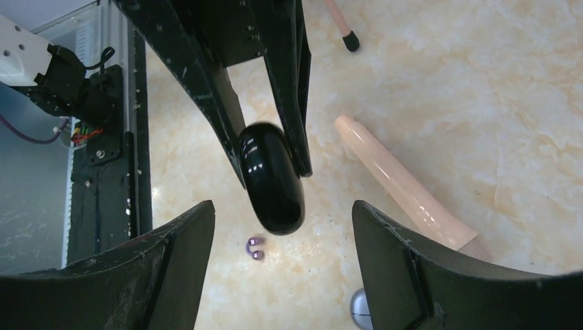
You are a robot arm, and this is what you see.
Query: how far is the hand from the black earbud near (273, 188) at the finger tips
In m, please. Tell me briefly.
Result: It measures 0.025m.
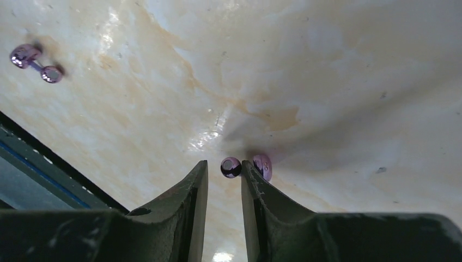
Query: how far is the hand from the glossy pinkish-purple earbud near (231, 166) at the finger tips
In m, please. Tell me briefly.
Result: It measures 0.005m.
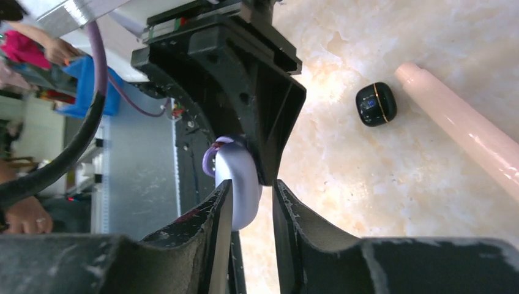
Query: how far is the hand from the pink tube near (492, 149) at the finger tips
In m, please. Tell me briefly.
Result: It measures 0.239m.
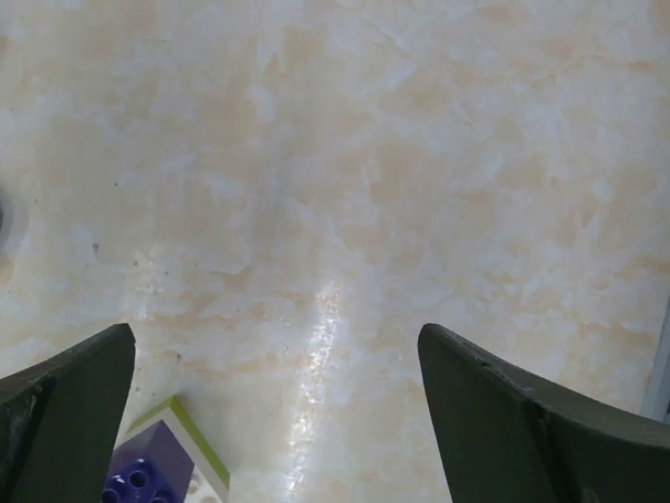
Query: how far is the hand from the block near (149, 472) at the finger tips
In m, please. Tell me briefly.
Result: It measures 0.118m.
